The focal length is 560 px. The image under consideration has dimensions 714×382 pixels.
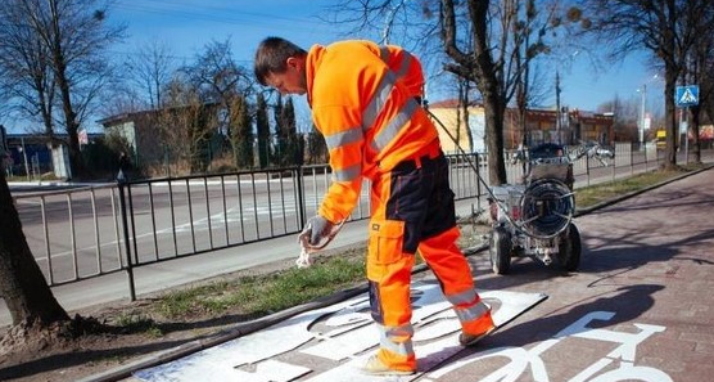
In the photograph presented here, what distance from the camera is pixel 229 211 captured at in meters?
14.8

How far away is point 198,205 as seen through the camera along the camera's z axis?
52.2 feet

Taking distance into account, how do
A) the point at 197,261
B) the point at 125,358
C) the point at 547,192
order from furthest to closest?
the point at 197,261 → the point at 547,192 → the point at 125,358

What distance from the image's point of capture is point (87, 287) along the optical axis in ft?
22.1

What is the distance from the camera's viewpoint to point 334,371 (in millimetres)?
3568

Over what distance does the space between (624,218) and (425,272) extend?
5.40 meters

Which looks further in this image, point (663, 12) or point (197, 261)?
point (663, 12)

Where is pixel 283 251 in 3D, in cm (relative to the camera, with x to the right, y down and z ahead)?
(-109, 89, 821)

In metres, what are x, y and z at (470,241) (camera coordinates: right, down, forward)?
(1.59, 0.70, 7.79)

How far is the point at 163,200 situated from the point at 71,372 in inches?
618

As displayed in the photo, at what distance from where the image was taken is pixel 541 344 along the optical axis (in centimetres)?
377

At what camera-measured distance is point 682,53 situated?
2181cm

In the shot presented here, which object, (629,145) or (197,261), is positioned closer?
(197,261)

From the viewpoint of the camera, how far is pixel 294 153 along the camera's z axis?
36.3 meters

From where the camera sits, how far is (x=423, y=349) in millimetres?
3804

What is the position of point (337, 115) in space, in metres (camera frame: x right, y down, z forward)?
(-0.11, -0.42, 3.09)

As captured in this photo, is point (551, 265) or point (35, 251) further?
point (35, 251)

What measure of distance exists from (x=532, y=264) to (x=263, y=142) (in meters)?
30.6

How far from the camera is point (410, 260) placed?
3.30 meters

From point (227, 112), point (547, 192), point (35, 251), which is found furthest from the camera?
point (227, 112)

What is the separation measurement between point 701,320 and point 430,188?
2371 mm

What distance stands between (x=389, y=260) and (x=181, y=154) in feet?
111

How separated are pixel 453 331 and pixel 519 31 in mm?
10425
